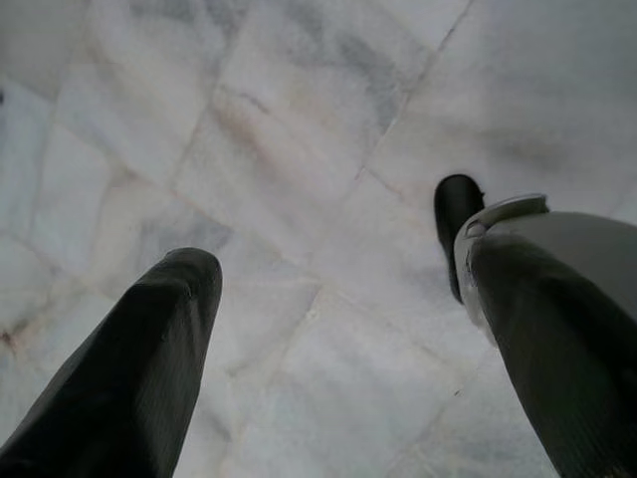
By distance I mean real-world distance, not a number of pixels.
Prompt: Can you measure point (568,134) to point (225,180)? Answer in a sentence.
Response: The direct distance between point (568,134) and point (225,180) works out to 51.0 cm.

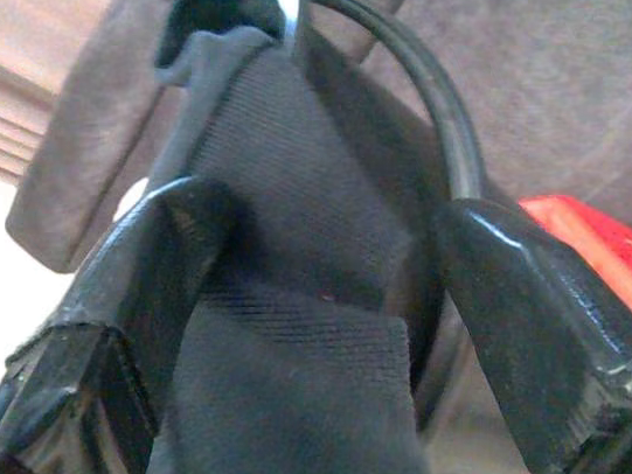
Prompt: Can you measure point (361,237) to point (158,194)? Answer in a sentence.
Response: The direct distance between point (361,237) and point (158,194) works out to 5.1 cm.

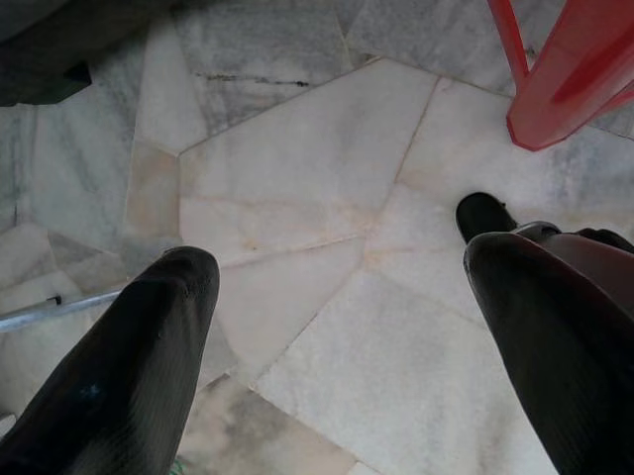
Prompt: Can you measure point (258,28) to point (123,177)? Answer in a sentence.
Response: The direct distance between point (258,28) and point (123,177) works out to 40.2 cm.

